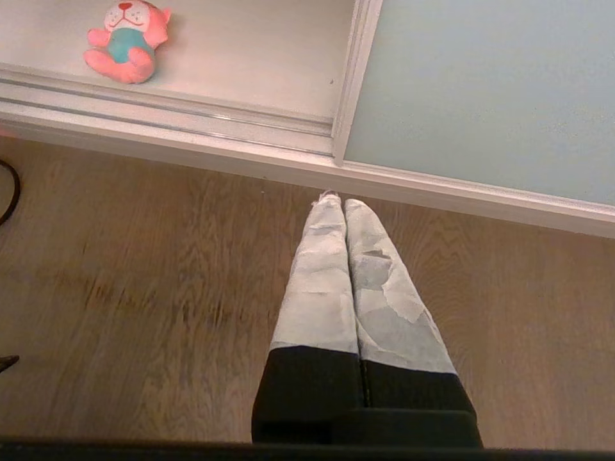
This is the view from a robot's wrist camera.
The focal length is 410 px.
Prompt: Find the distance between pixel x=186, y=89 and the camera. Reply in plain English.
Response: That's 791 mm.

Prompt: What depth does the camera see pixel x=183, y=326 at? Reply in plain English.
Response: Its depth is about 703 mm.

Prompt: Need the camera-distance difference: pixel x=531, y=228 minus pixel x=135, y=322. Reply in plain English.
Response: Around 131 mm deeper.

